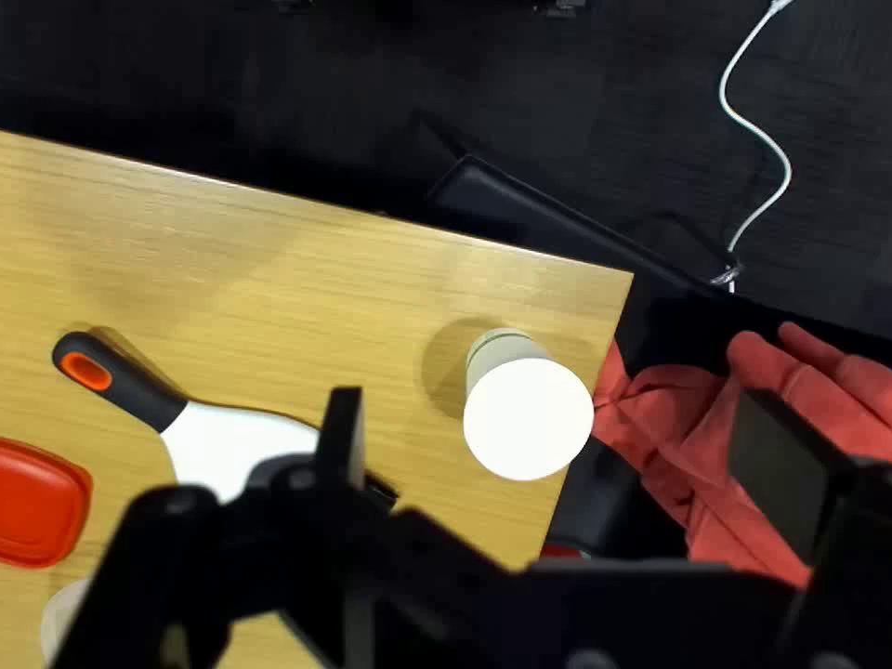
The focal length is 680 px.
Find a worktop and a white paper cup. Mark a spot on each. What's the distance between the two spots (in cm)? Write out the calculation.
Worktop: pixel (301, 298), depth ≈ 53.3 cm
White paper cup: pixel (527, 417), depth ≈ 46.6 cm
Offset across the image ≈ 18.6 cm
Depth offset = 53.3 − 46.6 = 6.7 cm
Straight-line distance = √(offset across the image² + depth offset²) = √(18.6² + 6.7²) = 19.8 cm
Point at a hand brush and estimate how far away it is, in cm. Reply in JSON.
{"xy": [222, 442], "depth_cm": 54.8}
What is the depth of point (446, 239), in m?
0.525
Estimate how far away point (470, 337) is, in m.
0.550
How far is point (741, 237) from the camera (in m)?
1.348
